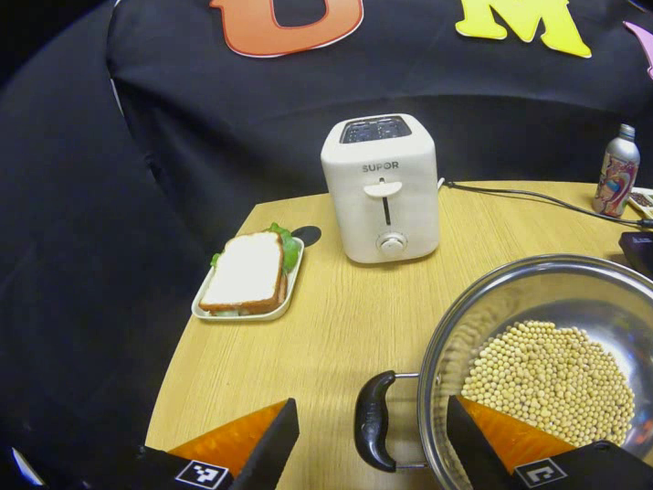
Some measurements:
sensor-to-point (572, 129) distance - 43.5cm.
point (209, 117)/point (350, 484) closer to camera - Point (350, 484).
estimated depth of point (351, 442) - 17.8cm.
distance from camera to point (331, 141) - 31.6cm.
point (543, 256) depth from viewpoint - 19.5cm.
